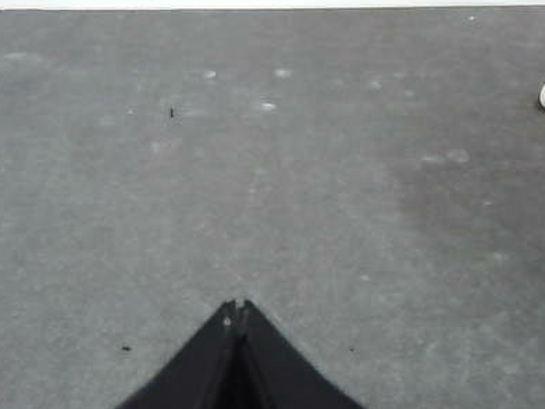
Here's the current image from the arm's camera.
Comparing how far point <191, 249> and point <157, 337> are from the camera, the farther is point <191, 249>.
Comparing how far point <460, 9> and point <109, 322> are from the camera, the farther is point <460, 9>.
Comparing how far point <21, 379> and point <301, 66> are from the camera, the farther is point <301, 66>.
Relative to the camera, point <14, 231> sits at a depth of 0.351 m.
